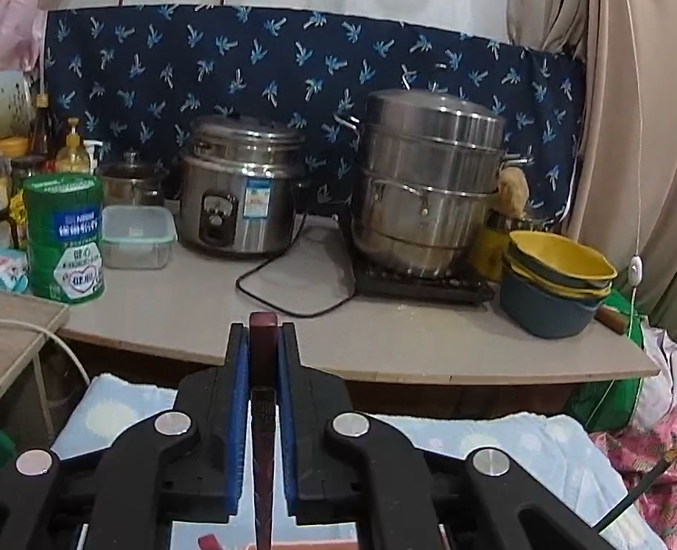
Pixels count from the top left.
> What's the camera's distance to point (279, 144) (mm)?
819 millimetres
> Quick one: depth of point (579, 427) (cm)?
60.1 centimetres
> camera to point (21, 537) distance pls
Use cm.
4.3 centimetres
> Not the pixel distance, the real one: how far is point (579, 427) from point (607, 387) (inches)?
13.7 inches
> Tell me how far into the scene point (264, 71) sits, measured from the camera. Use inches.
38.2 inches
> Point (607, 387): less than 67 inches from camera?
Yep
